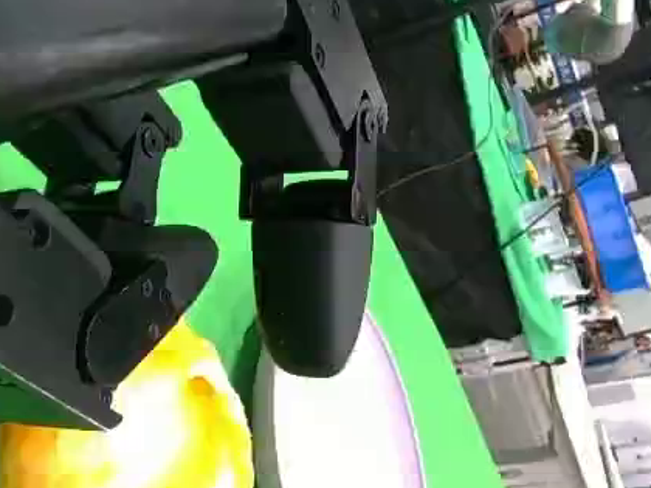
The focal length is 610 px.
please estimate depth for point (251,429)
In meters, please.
0.286 m

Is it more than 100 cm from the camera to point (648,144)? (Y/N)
Y

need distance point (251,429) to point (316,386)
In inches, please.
3.4 in

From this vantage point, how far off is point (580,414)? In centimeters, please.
150.4 cm

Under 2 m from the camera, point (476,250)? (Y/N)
Y

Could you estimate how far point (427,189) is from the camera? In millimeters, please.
1059 mm

